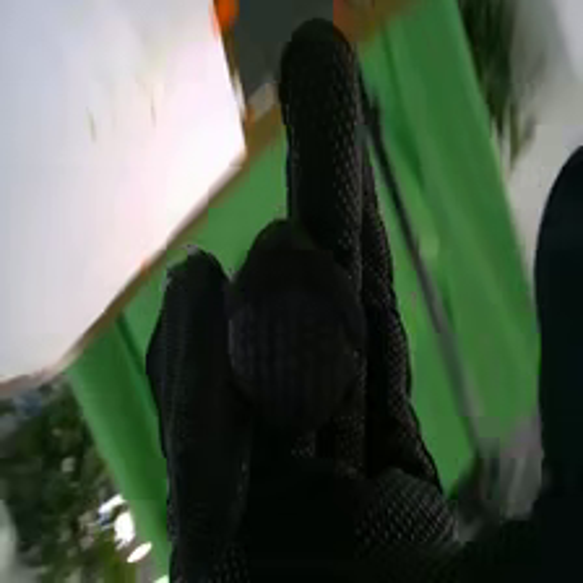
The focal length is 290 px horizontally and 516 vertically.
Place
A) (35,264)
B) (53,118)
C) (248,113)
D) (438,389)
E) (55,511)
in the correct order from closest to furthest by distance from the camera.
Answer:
(53,118) → (35,264) → (248,113) → (438,389) → (55,511)

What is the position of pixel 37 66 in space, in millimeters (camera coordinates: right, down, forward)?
(-121, -59, 137)

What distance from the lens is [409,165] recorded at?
4.512 feet

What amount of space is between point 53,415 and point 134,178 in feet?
8.757

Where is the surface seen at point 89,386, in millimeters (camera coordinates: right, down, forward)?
(-863, 231, 1230)

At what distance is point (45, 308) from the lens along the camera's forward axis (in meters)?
0.284

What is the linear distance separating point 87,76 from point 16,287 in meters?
0.148

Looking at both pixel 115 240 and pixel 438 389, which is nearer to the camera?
pixel 115 240

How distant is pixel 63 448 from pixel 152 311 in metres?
1.574

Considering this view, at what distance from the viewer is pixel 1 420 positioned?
2.131 metres

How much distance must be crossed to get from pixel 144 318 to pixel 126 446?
0.318m

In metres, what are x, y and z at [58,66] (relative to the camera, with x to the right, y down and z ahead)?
(-0.117, -0.062, 0.144)

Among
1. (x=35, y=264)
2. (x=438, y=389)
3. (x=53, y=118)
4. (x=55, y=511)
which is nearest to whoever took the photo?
(x=53, y=118)

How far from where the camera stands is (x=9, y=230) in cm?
19.0

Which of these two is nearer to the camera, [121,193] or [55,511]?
[121,193]

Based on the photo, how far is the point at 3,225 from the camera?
0.184m

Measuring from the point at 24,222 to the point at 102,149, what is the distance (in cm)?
5.6

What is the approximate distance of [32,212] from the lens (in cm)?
19.4

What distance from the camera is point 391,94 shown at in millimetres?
1372

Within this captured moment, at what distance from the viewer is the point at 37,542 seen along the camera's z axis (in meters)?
2.082

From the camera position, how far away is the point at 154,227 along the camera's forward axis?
1.135 feet

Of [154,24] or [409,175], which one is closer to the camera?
[154,24]

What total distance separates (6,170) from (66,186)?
3.9 centimetres
